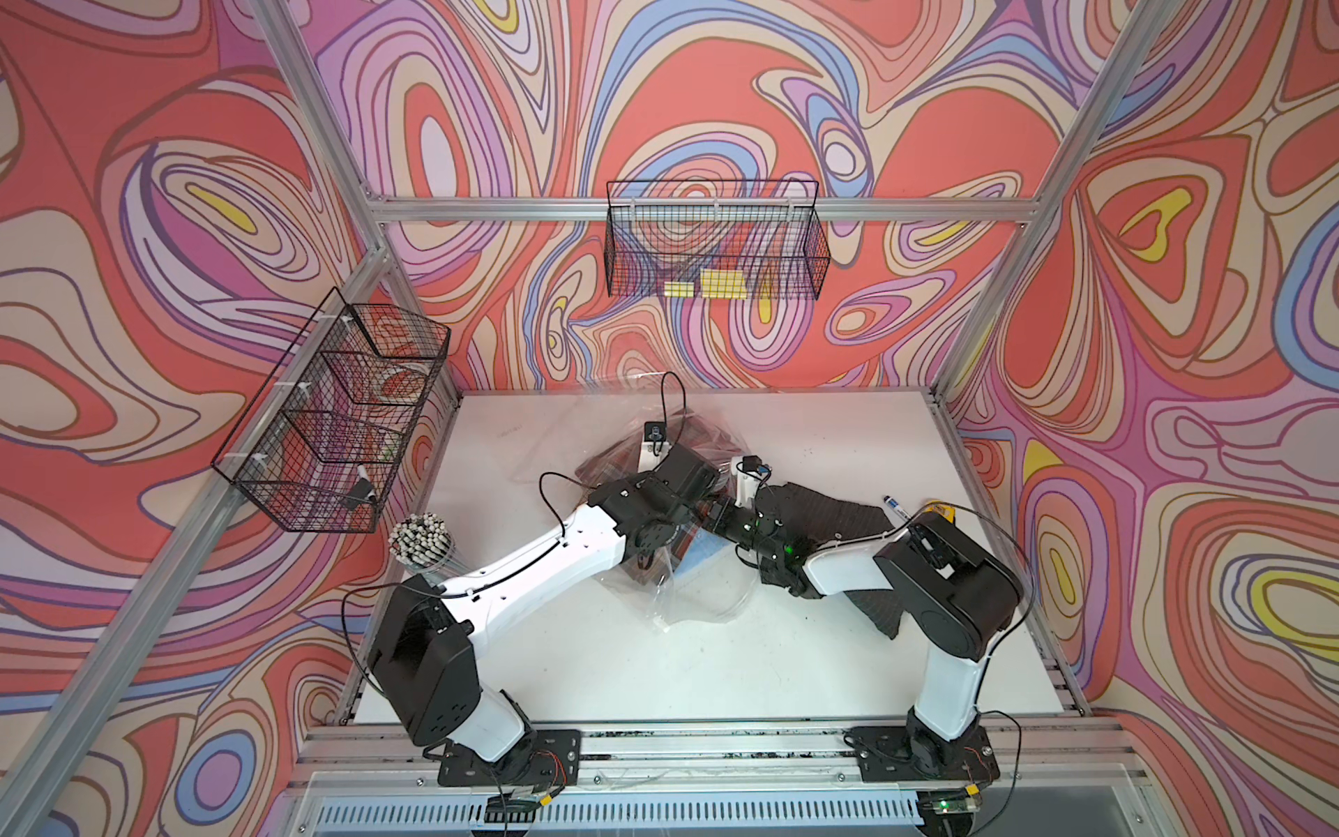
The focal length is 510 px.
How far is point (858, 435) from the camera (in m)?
1.15
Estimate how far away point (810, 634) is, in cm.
87.2
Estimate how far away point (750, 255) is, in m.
1.02
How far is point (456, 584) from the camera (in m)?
0.46
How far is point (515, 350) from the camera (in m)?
1.18
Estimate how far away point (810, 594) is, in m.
0.72
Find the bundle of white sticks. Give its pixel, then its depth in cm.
(417, 538), 77.3 cm
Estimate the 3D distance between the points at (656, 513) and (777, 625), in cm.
44.6
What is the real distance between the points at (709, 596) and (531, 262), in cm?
72.7
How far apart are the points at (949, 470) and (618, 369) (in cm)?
77.0
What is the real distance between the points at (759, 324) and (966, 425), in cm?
54.0
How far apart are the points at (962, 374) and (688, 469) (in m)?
0.91
